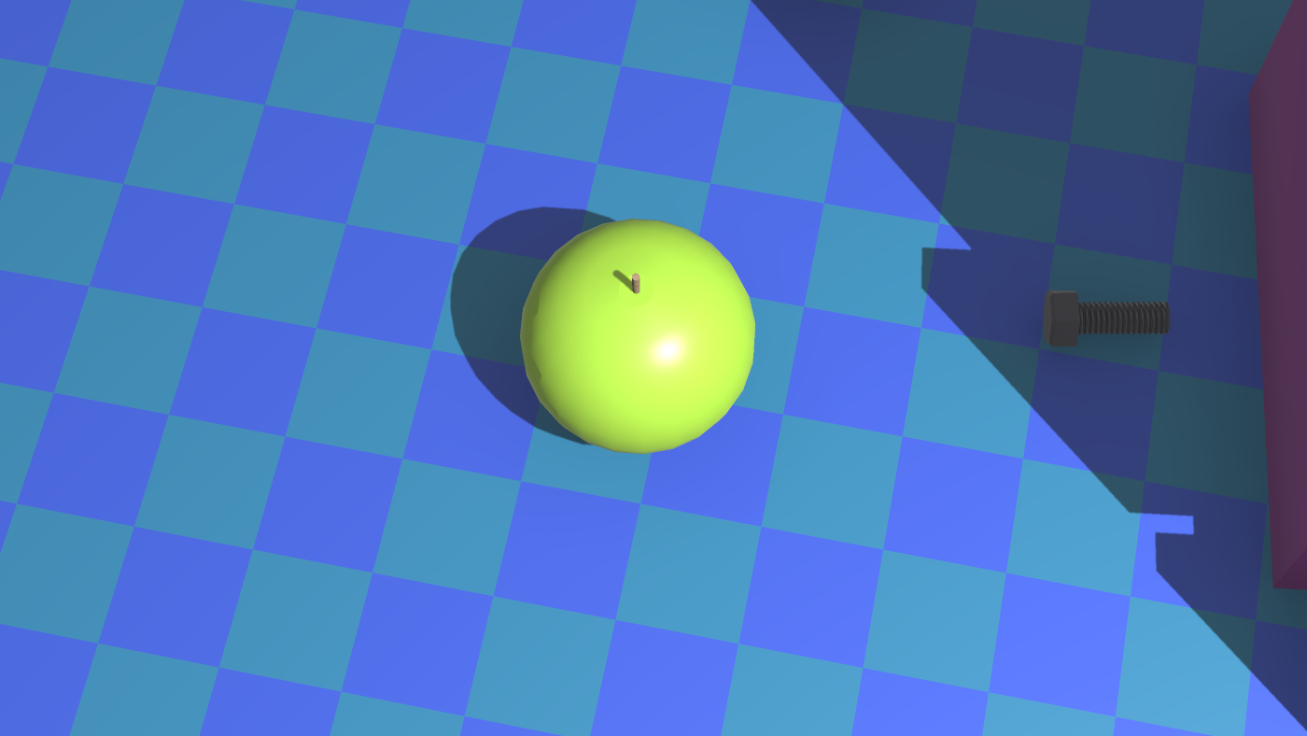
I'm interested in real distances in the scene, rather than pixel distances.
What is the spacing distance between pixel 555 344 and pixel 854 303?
5.03 inches

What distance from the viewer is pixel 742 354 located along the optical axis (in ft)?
2.411

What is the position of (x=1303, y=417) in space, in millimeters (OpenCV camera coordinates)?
(212, 16, 726)

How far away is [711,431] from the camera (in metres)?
0.778

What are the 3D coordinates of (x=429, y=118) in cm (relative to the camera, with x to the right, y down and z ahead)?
(-8.3, -9.3, 82.8)

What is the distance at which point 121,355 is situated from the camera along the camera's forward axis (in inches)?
31.16

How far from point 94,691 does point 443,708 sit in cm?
11.7

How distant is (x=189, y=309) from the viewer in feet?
2.619

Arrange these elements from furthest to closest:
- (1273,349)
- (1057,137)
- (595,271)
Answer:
1. (1057,137)
2. (1273,349)
3. (595,271)

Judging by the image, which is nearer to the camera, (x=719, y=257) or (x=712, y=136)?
(x=719, y=257)

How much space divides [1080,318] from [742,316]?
12.7 centimetres

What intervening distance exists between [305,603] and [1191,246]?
1.115ft

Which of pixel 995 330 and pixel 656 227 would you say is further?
pixel 995 330

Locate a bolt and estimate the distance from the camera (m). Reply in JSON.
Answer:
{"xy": [1099, 318], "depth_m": 0.779}

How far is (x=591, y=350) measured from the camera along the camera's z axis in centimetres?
71.7

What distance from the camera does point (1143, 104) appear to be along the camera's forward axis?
0.828m

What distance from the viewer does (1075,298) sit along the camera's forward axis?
2.548 ft

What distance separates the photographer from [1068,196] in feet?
2.668
